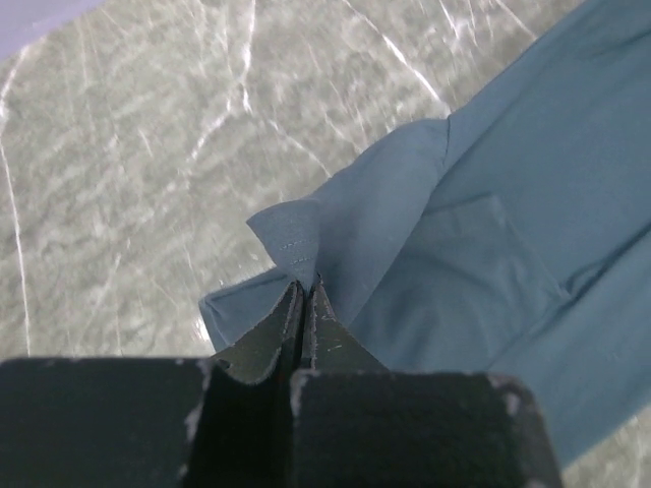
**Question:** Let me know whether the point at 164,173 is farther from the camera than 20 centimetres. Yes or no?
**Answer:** Yes.

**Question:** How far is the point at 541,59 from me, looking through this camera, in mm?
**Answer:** 348 millimetres.

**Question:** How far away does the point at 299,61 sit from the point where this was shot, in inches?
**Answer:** 14.2 inches.

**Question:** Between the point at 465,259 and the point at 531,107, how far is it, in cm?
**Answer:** 15.2 centimetres.

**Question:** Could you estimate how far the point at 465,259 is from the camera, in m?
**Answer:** 0.345 metres.

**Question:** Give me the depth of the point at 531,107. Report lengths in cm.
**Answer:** 35.6 centimetres.

